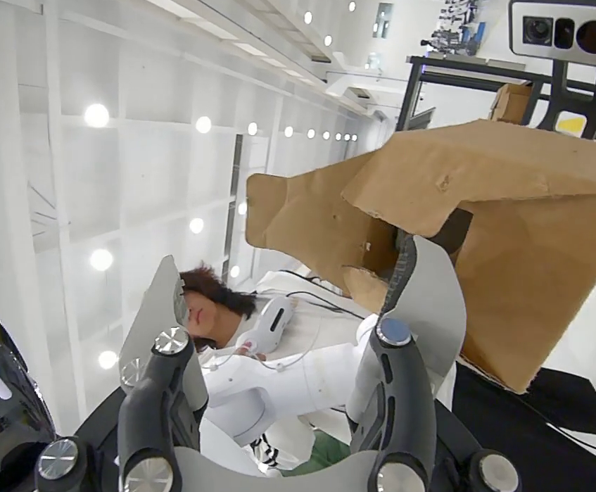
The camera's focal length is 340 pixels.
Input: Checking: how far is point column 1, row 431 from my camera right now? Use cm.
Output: Approx. 36 cm
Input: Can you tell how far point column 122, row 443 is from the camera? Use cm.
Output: Approx. 6 cm
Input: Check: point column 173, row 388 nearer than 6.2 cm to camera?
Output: No
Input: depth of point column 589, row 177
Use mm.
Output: Approx. 106 mm
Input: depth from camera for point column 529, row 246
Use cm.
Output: Approx. 12 cm
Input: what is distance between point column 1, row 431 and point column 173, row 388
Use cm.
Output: Approx. 46 cm
